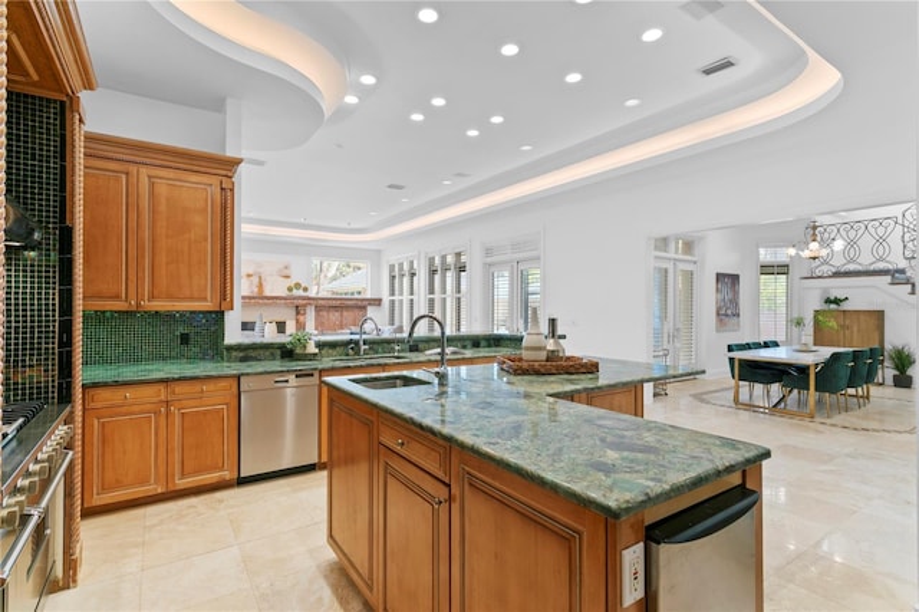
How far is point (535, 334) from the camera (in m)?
2.951
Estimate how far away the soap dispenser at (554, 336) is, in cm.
298.5
